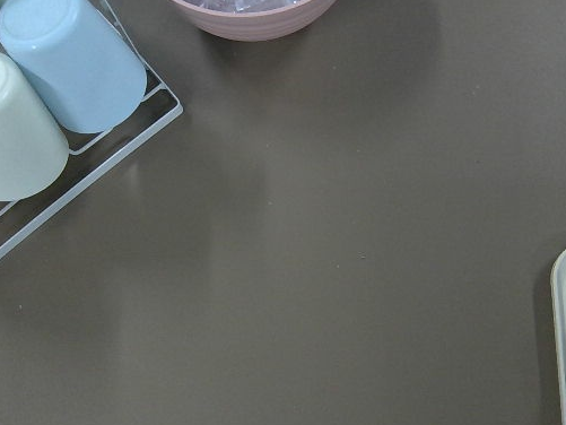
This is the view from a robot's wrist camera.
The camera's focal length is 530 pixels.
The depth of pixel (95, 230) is 44.7 cm.
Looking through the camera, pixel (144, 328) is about 42.6 cm away.
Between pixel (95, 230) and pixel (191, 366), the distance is 14.1 cm.
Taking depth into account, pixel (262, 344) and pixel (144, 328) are 9.7 cm apart.
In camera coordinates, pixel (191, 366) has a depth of 41.8 cm.
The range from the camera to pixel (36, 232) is 44.9 cm.
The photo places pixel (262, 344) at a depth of 42.0 cm.
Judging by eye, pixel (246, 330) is 42.3 cm from the camera.
